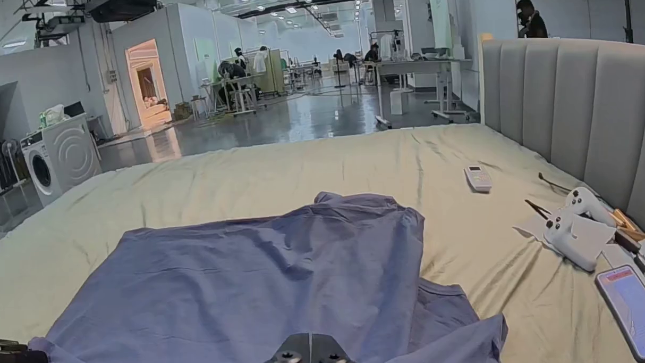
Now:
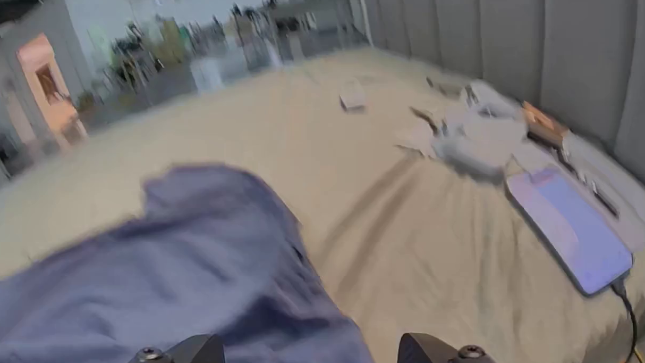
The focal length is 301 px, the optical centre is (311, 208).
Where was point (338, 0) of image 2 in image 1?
[443, 64]
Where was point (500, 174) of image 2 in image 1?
[593, 267]
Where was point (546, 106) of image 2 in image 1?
[632, 213]
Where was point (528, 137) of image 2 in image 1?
[616, 239]
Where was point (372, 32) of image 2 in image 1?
[486, 113]
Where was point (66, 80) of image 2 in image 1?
[166, 86]
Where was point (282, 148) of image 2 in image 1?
[424, 214]
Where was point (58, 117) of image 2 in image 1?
[152, 118]
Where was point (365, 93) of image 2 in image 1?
[490, 179]
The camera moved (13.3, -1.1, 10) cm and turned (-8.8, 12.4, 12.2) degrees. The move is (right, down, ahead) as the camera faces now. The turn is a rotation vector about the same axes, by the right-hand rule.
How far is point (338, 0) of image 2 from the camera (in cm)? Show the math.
Match in image 1: (443, 64)
Lens distortion: too large to triangulate
Depth by eye ≈ 279.3 cm
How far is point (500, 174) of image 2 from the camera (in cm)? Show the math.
Match in image 1: (593, 267)
Lens distortion: too large to triangulate
Depth by eye ≈ 32.5 cm
